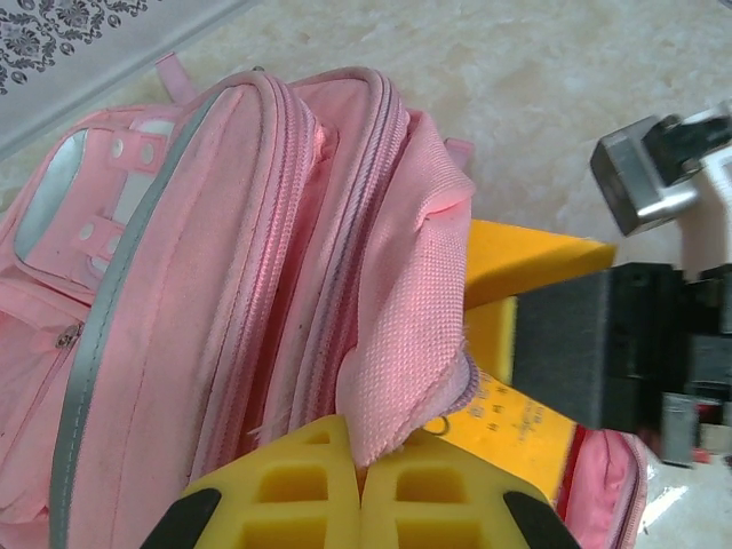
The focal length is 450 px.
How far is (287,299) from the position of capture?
12.3cm

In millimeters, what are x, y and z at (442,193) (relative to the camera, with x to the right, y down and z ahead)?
(18, -18, 95)

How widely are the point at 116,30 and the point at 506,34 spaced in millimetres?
438

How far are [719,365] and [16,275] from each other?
39.1cm

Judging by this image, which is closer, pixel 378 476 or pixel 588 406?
pixel 378 476

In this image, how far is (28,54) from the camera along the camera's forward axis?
474mm

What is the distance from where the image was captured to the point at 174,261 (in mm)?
124

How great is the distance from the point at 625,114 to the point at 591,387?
393 mm

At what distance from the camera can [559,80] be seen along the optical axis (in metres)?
0.464

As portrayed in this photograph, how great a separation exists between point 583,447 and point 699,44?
0.449 meters

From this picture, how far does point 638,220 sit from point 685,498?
0.277m

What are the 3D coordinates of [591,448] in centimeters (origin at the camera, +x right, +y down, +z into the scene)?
(14.0, 10.2, 26.7)

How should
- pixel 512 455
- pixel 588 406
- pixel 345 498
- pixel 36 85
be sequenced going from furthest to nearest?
1. pixel 36 85
2. pixel 512 455
3. pixel 588 406
4. pixel 345 498

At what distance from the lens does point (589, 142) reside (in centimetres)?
43.8

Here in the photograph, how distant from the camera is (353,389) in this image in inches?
2.95

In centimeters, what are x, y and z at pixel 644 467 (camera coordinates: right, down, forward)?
(16.8, 11.1, 26.1)

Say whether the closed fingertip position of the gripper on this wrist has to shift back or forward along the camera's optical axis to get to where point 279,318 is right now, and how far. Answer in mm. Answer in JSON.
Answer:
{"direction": "forward", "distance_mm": 29}

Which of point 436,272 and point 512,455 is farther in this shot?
point 512,455

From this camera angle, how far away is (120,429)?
12.1 cm

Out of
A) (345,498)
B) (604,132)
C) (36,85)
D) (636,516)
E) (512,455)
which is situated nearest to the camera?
(345,498)

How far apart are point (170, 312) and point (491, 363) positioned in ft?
0.397

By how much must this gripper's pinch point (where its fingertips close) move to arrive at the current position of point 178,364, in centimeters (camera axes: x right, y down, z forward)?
(-4.8, -1.2, 2.5)

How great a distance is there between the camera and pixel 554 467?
0.616 ft

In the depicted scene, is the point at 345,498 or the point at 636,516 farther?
the point at 636,516

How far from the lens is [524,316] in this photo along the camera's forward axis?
0.565 feet

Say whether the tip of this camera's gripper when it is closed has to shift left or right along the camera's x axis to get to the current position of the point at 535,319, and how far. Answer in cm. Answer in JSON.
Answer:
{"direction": "right", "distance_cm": 6.6}

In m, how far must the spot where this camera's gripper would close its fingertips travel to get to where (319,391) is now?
0.020
